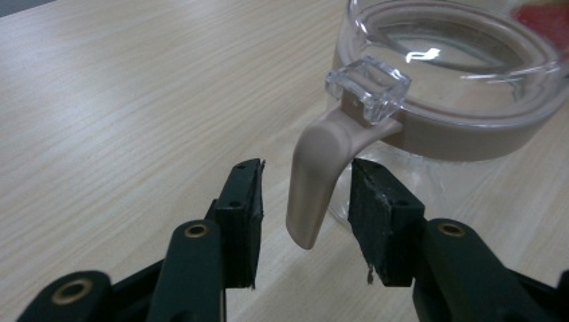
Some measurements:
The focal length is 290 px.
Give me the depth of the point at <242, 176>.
0.092 meters
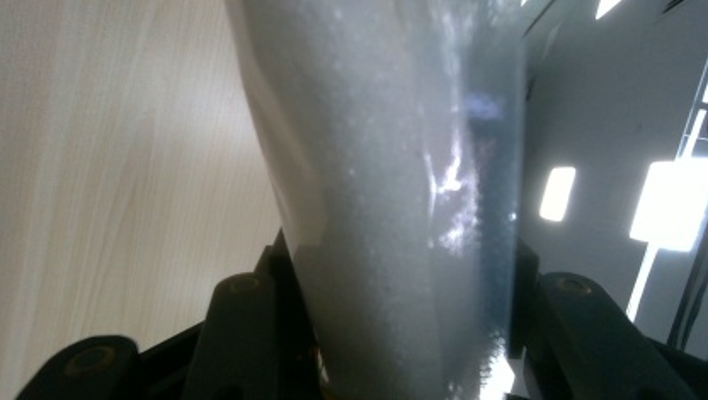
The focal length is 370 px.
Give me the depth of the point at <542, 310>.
0.069 meters
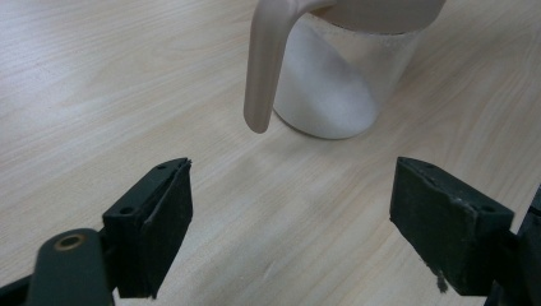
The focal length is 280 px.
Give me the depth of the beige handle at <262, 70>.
0.121 meters
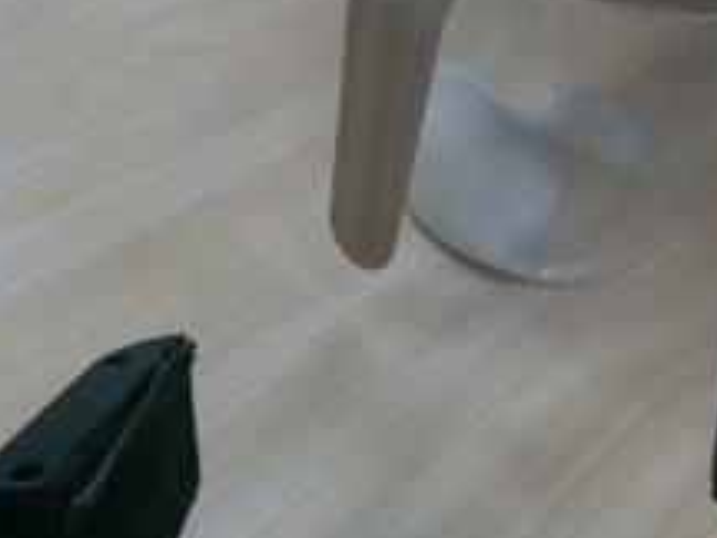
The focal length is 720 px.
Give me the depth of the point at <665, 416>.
0.154 meters
